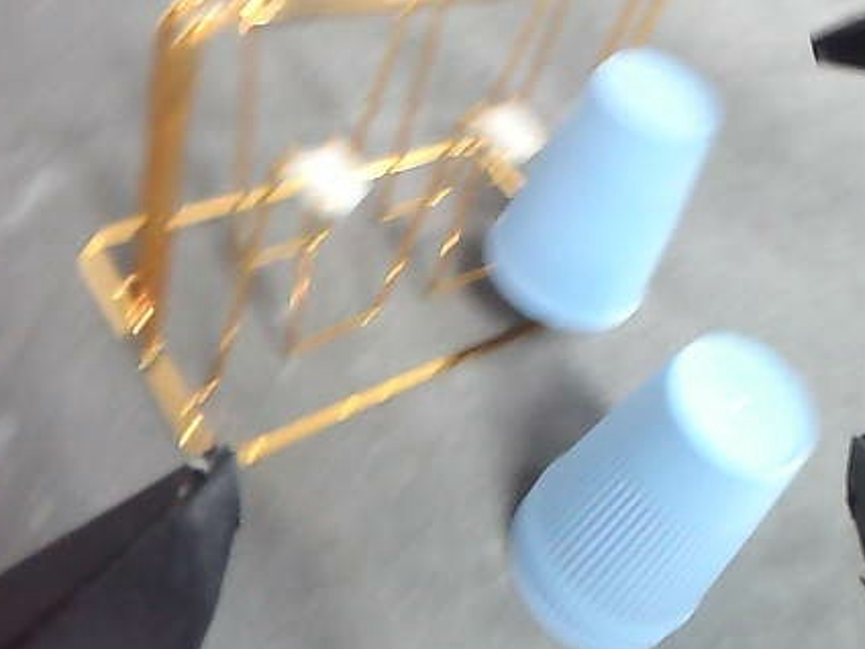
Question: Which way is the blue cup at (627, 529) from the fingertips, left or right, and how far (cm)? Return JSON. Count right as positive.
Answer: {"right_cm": 2.7}

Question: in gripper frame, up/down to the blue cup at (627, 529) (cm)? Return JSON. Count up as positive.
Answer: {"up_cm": -13.3}

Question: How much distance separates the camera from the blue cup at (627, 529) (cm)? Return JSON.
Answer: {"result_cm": 32.0}

